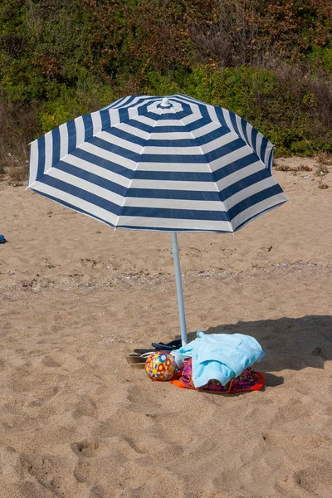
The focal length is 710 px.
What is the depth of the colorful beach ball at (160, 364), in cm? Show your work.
Edges: (144, 368), (176, 368)
Real size ≈ 22.9 cm
Size in pixels = 176 − 144 = 32 px
Depth = focal length × real size / size in pixels = 710 × 22.9 / 32 = 508.1 cm
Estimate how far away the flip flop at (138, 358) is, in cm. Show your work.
Edges: (126, 356), (153, 353)
Real size ≈ 20.3 cm
Size in pixels = √((153 − 126)² + (356 − 353)²) = 27 px
Depth = focal length × real size / size in pixels = 710 × 20.3 / 27 = 533.8 cm
